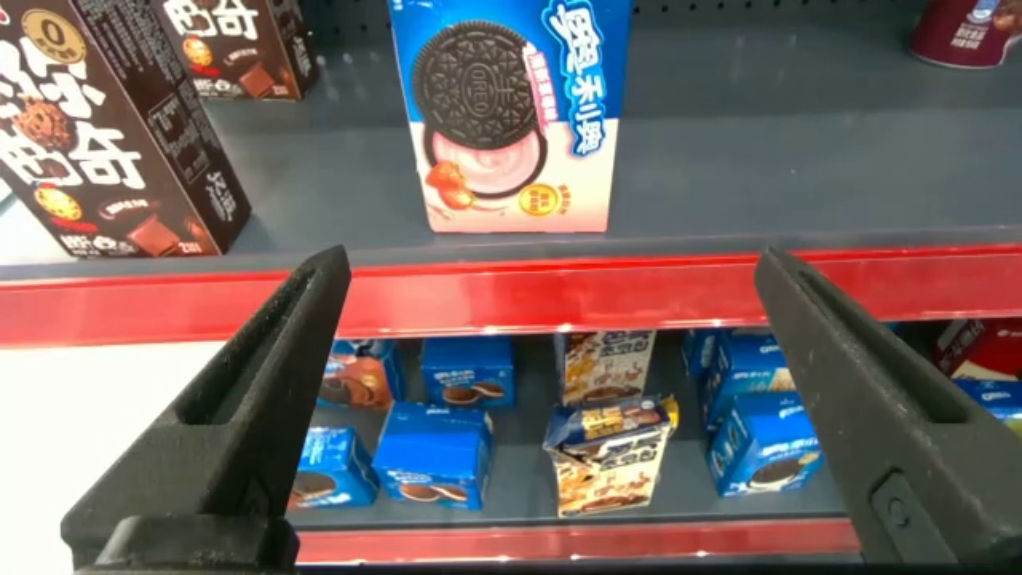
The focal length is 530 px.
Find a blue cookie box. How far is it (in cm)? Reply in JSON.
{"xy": [511, 111], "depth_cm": 22.8}
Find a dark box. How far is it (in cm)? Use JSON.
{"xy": [110, 136], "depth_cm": 22.2}
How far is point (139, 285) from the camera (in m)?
0.27
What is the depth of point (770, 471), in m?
0.52
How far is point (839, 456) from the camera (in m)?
0.10
